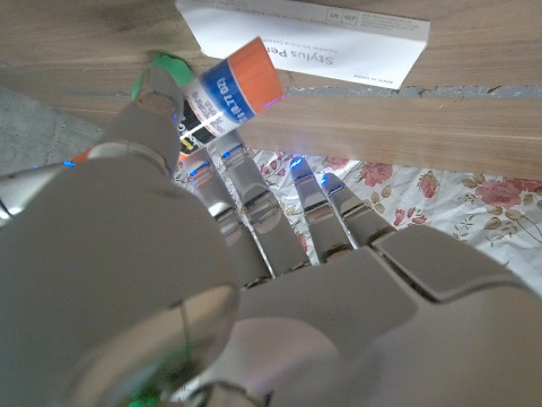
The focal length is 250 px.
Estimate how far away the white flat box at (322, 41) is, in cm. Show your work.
Actual size ≈ 18.4 cm
Opposite edges: (185, 21), (418, 56)
Size in pixels = √((418 - 185)² + (56 - 21)²) = 236 px
Depth = focal length · actual size / size in pixels = 250 · 18.4 / 236 = 19.5 cm
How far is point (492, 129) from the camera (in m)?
0.29
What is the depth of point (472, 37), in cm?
18.0
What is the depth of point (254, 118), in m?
0.43
